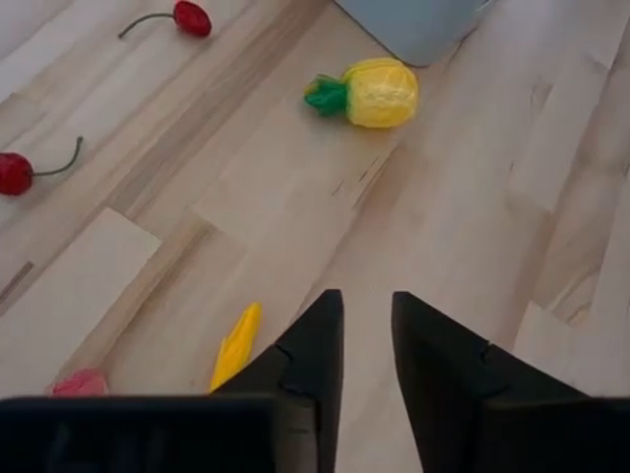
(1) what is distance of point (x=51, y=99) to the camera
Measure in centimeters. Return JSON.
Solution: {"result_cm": 28.6}
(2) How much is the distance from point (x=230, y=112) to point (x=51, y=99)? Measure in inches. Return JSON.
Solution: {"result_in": 4.6}
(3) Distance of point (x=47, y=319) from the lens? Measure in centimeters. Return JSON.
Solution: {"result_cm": 23.9}
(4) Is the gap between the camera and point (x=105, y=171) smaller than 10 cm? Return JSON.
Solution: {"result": false}
